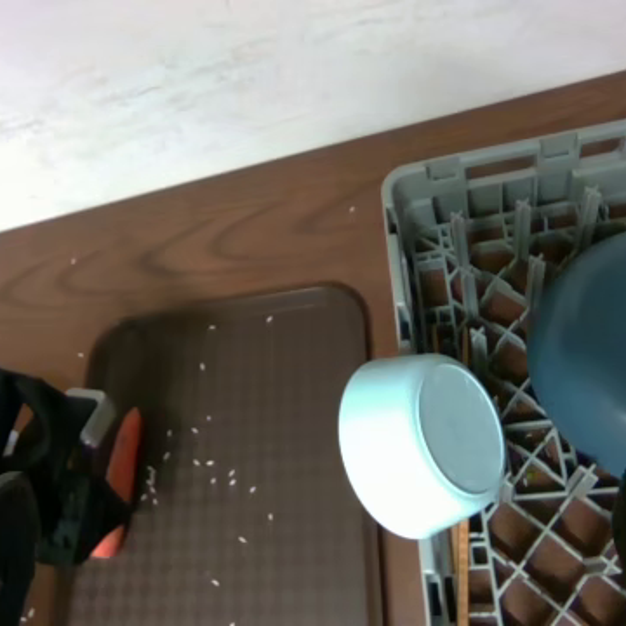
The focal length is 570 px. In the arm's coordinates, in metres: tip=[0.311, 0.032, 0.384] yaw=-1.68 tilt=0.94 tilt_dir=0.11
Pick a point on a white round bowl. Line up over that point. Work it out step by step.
White round bowl: at (423, 449)
Where the gripper would land: (471, 586)
Offset right in the picture ≈ -0.010 m
Offset up in the picture ≈ 0.065 m
Picture right, in the arm's axes = (cos(yaw), sin(yaw)) = (cos(-1.68), sin(-1.68)) = (-0.109, -0.994)
Picture up, in the arm's axes = (-sin(yaw), cos(yaw)) = (0.994, -0.109)
Move = offset right · picture right + offset up · picture up = -0.010 · (-0.109, -0.994) + 0.065 · (0.994, -0.109) = (0.066, 0.003) m
Target = tip + move = (0.311, 0.032) + (0.066, 0.003) = (0.377, 0.035) m
Length of the move = √(0.066² + 0.003²) = 0.066 m
Lined up already (within 0.02 m)? 0.066 ≥ 0.02, so no
